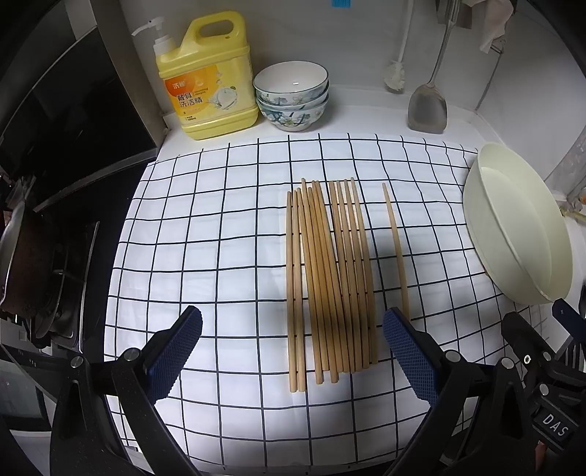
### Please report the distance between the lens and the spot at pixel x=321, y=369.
around 202 mm

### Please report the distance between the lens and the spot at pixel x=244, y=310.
around 231 mm

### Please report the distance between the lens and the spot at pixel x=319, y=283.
around 239 mm

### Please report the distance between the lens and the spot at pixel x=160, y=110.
around 341 mm

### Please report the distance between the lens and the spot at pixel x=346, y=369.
around 200 mm

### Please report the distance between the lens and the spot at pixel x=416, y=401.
around 177 mm

